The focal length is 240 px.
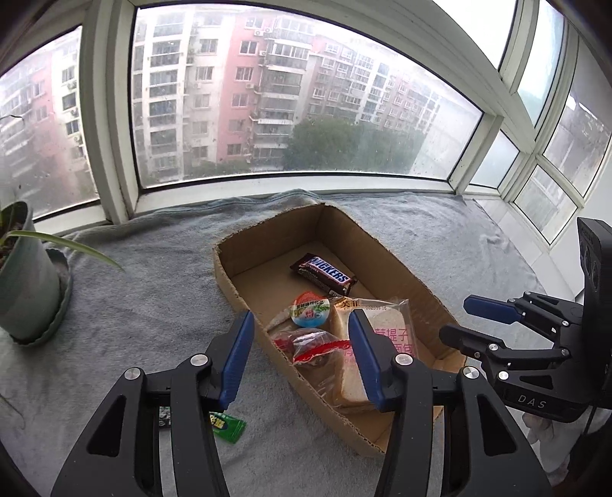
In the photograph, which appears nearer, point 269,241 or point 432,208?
point 269,241

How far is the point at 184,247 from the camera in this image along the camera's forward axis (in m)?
0.280

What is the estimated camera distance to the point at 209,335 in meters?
0.216

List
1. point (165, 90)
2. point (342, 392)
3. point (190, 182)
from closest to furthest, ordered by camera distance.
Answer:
point (342, 392), point (165, 90), point (190, 182)

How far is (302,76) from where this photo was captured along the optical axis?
0.277m

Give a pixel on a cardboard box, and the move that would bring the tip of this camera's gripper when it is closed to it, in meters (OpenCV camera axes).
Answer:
(386, 252), offset (0.102, -0.036, 0.137)

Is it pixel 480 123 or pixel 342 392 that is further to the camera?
pixel 480 123

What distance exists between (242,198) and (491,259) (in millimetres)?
588

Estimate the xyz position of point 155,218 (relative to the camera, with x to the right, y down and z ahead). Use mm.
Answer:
(-209, -51, 287)

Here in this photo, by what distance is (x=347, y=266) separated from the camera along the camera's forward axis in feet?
1.031

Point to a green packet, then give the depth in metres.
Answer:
(226, 424), 0.159 metres

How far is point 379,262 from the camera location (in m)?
0.278

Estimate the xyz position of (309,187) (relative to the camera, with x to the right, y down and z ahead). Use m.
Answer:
(0.014, -0.119, 0.410)

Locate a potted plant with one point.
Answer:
(27, 275)

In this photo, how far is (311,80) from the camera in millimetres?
287

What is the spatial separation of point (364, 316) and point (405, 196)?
49.6cm

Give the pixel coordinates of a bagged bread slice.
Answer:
(386, 337)

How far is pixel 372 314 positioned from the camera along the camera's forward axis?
223mm

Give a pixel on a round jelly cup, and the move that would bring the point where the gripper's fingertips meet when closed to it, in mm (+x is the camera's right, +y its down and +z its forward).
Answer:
(311, 314), offset (10, 26, 103)

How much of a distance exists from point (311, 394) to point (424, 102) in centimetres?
55.9

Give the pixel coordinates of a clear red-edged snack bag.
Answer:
(314, 346)

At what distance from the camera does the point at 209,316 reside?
0.230 metres
